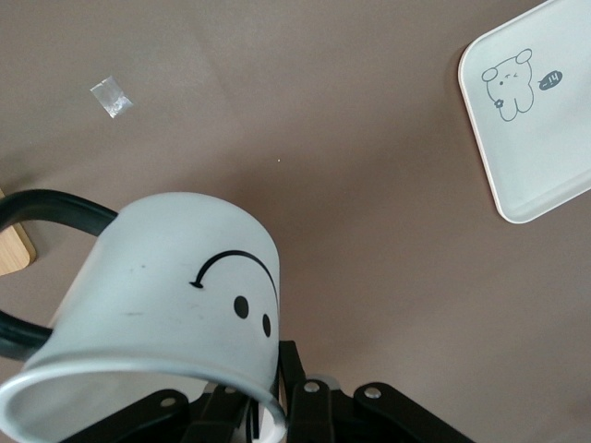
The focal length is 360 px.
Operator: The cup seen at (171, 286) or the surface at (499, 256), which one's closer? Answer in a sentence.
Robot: The surface at (499, 256) and the cup seen at (171, 286) differ in depth, and the closer of them is the cup seen at (171, 286).
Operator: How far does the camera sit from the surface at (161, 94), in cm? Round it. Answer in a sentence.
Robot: Looking through the camera, the surface at (161, 94) is about 33 centimetres away.
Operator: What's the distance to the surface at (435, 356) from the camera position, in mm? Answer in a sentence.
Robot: The surface at (435, 356) has a depth from the camera of 472 millimetres.
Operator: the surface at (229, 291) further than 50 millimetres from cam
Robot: Yes
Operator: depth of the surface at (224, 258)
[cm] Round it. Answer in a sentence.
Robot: The z-distance from the camera to the surface at (224, 258) is 14 centimetres.
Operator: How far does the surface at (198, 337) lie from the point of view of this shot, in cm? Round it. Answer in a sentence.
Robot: Along the camera's viewing axis, the surface at (198, 337) is 11 centimetres out.
